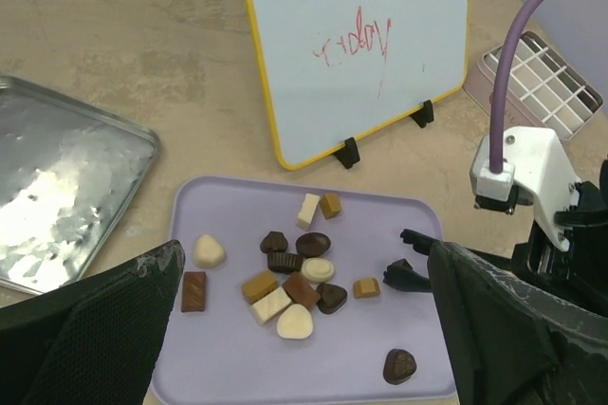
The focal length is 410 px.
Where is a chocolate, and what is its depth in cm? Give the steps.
Location: (401, 362)
Opposite edges: (384, 367), (415, 367)
Size in the image = 415 - 384 = 31 px
Real size: about 3.1 cm
Depth = focal length * real size / size in the image = 410 * 3.1 / 31 = 41.0 cm
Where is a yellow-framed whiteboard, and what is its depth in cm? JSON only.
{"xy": [359, 10], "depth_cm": 43.9}
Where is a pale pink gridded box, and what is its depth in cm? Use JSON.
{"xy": [555, 101], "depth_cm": 63.9}
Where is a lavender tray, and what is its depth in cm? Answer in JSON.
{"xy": [228, 362], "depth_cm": 35.9}
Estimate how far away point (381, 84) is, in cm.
50.1
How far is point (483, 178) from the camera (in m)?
0.24
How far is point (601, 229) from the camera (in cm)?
24.8
